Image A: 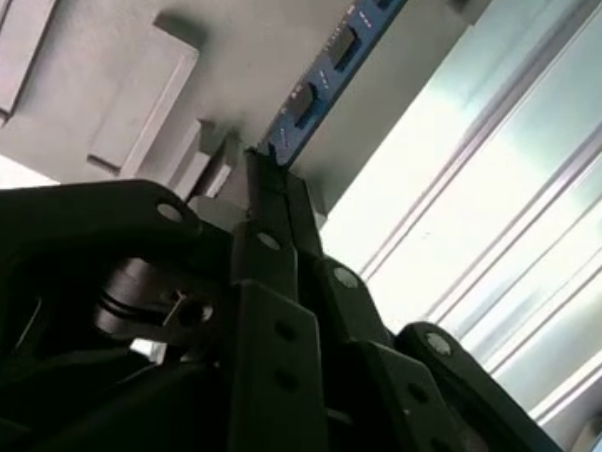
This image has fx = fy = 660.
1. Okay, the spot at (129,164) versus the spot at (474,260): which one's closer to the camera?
the spot at (129,164)
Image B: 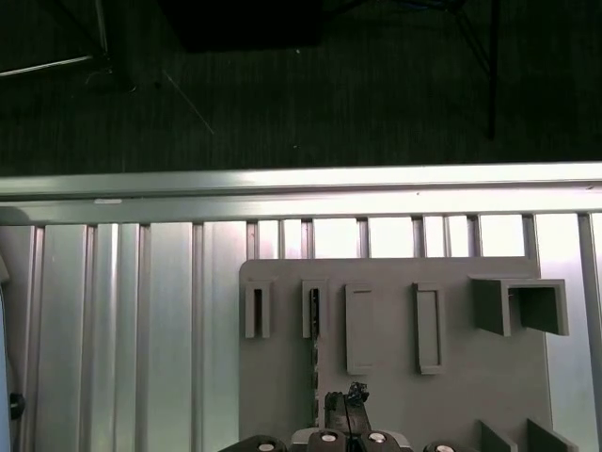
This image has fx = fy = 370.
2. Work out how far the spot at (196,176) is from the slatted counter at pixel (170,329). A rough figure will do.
109 millimetres
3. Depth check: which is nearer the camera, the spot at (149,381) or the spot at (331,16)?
the spot at (149,381)
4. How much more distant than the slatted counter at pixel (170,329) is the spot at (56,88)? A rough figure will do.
839 millimetres
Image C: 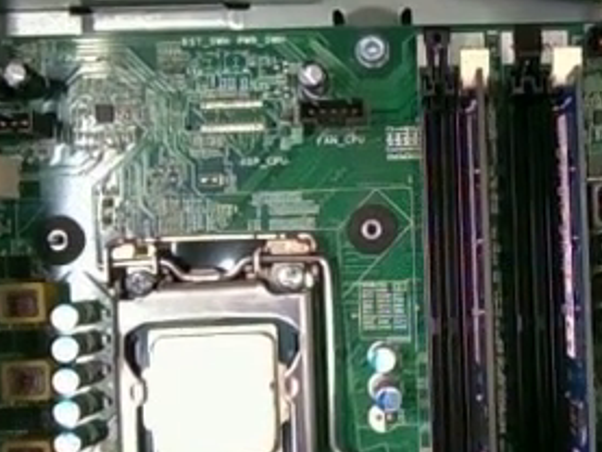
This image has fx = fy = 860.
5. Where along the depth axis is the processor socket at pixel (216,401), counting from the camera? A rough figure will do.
208 millimetres
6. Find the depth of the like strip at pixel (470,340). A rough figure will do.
200 millimetres
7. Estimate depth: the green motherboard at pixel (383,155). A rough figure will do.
210 millimetres
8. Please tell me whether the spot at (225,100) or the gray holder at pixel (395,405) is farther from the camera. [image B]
the spot at (225,100)
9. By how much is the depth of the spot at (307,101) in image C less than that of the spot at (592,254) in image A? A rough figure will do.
67 millimetres
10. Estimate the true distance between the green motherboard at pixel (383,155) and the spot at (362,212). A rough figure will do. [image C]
15 millimetres
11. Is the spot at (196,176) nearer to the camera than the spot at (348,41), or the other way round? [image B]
the spot at (196,176)
